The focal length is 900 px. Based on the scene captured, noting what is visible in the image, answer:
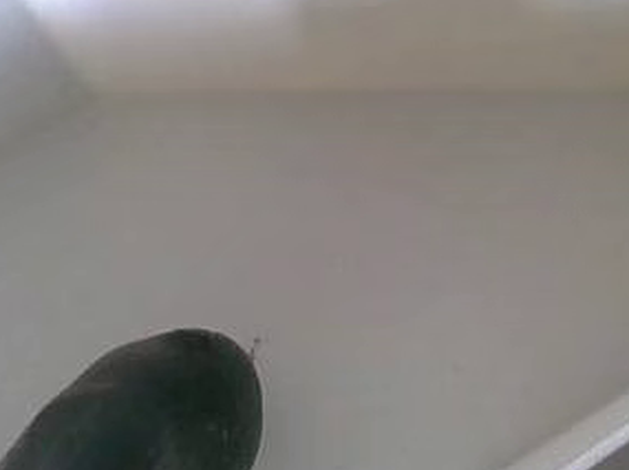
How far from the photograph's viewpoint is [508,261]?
0.107m

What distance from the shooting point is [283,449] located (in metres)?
0.102

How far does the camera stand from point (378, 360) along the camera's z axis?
0.349 ft

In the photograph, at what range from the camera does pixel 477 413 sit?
101 mm

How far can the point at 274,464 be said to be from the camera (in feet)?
0.331

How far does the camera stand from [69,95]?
11.8cm

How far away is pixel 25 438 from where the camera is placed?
0.073 meters

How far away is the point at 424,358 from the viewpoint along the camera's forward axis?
10.5 centimetres
